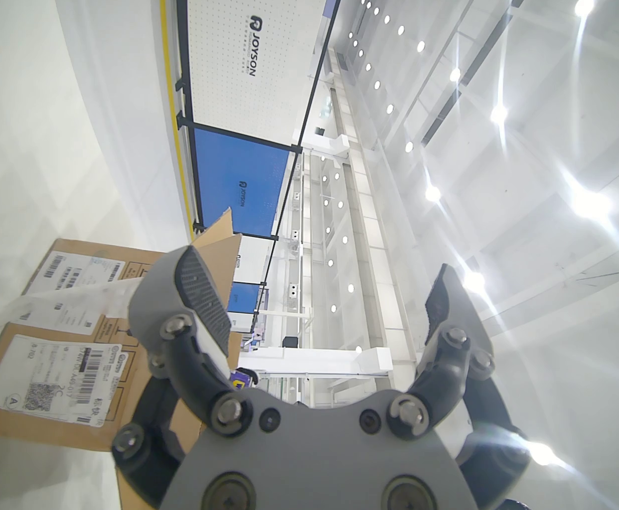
Measured from the camera, pixel (135, 99) is 1.48 m away.
The image puts the box seen at (59, 338) at a depth of 0.25 m.
The distance between the lens and pixel (210, 96) is 2.03 m.
From the lens, pixel (304, 274) is about 7.84 m away.
The camera is separated from pixel (244, 226) by 3.27 m.
The distance between the camera and pixel (563, 167) comes out to 2.97 m.
The segment joining the box seen at (59, 338) and pixel (244, 226) has a length of 3.12 m.
